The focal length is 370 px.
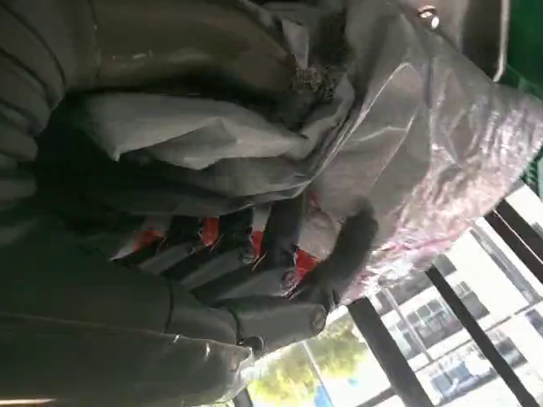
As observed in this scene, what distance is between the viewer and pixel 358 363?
2820 mm

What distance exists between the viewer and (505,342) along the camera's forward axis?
2.297 metres

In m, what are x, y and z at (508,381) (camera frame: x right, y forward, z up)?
(1.494, 2.208, -1.127)

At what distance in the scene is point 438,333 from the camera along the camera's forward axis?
251.6 centimetres

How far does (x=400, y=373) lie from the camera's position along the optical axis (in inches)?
100.00

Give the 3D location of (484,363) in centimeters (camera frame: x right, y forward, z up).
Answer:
(140.3, 231.6, -105.3)

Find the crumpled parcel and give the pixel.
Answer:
(439, 127)

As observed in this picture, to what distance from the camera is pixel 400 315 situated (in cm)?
268.7

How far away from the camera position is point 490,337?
2.350 meters

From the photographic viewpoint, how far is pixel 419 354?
8.342 ft

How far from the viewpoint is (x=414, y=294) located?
8.796 ft
